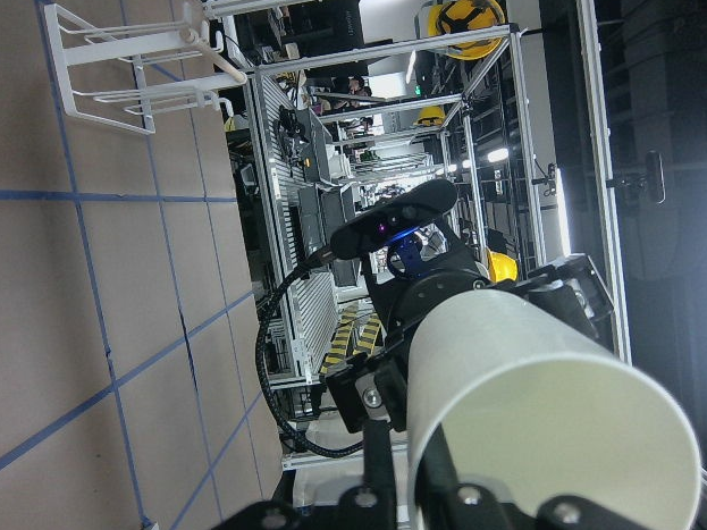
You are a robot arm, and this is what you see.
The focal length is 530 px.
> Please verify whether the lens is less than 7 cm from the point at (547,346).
No.
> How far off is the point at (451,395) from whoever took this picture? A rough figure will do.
Approximately 13 cm.
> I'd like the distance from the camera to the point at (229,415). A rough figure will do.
Approximately 108 cm.
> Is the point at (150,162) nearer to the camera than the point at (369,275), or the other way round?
The point at (369,275).
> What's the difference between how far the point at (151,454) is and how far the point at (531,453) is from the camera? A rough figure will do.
Approximately 55 cm.
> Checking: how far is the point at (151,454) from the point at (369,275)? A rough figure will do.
Approximately 57 cm.
